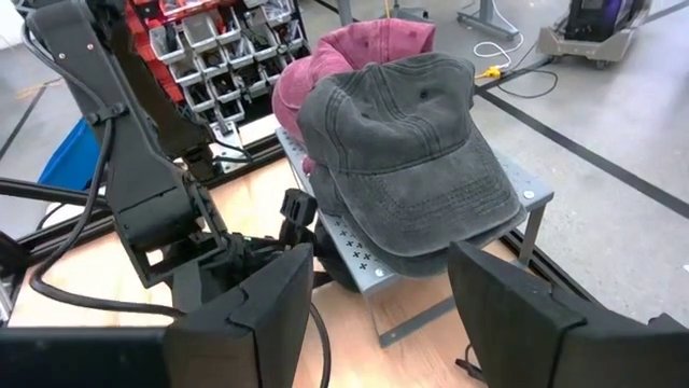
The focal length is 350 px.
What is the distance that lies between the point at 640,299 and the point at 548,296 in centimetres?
150.1

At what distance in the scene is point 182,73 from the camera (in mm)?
2068

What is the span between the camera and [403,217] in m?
0.29

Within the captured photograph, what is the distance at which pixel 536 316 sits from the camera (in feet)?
0.21

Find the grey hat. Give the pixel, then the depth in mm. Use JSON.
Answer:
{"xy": [415, 140], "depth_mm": 291}

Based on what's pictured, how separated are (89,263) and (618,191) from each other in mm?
1865

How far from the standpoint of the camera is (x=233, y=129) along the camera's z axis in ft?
2.55

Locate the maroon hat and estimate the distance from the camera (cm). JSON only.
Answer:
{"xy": [366, 49], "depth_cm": 44.0}

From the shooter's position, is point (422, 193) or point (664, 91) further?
point (664, 91)

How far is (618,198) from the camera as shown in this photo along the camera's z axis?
1.46 m

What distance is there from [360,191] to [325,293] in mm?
211

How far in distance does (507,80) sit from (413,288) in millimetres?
2260

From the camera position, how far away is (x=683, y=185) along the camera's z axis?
143.9 centimetres

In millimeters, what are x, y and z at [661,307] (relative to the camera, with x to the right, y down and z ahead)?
(1048, 371, 1137)

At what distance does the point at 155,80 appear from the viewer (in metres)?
0.47

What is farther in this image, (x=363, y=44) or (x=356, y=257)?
(x=363, y=44)

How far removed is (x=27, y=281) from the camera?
2.000 ft

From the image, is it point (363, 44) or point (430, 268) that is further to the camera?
point (363, 44)

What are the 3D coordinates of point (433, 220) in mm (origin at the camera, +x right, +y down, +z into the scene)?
(70, 20, 280)
